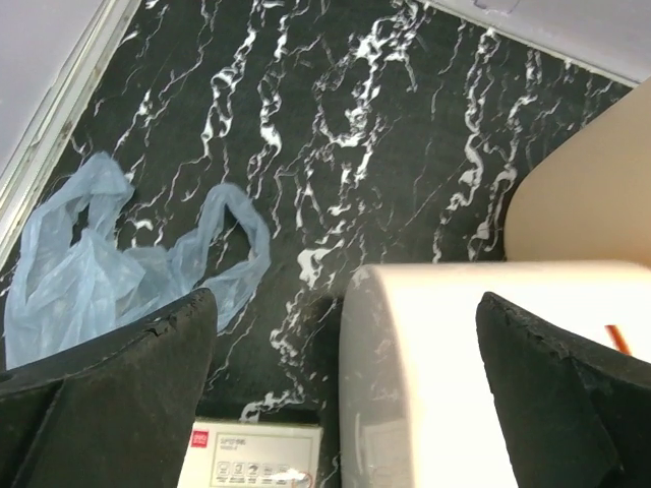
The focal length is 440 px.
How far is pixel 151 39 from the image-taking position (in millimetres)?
468

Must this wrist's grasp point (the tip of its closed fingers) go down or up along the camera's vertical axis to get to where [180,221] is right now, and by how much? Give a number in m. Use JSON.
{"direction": "up", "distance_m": 0.041}

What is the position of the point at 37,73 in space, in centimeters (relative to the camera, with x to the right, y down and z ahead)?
(-27.3, -16.2, 43.2)

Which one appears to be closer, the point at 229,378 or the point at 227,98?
the point at 229,378

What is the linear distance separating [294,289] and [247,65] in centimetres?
24.4

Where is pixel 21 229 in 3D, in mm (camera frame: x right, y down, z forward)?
(-274, -13, 411)

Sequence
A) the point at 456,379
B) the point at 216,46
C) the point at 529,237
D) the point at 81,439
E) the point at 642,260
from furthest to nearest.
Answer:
1. the point at 216,46
2. the point at 529,237
3. the point at 642,260
4. the point at 456,379
5. the point at 81,439

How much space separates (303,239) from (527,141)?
0.930 feet

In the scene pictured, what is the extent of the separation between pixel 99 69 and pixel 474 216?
414 millimetres

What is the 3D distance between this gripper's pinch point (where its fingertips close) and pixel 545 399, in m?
0.071

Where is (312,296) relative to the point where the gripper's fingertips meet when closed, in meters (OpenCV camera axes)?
(-0.018, 0.031, 0.277)

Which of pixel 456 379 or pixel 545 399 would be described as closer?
pixel 545 399

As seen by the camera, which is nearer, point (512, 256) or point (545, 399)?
point (545, 399)

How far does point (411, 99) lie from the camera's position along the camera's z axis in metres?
0.487

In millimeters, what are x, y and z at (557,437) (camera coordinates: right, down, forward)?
(49, 41, 88)

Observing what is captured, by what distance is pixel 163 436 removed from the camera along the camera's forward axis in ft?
0.356

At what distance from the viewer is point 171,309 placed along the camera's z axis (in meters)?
0.125

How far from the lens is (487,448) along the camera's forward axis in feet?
0.568

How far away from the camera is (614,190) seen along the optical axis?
0.282 m

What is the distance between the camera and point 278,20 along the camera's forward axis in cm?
49.0

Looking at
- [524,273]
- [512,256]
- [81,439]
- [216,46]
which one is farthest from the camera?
[216,46]

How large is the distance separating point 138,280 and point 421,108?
338 mm

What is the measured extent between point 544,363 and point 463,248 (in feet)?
1.229

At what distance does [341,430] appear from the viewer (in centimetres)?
37.7

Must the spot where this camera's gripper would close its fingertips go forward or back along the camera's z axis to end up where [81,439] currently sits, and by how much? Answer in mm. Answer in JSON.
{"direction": "back", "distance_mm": 72}

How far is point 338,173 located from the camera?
458 mm

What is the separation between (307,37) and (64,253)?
0.329m
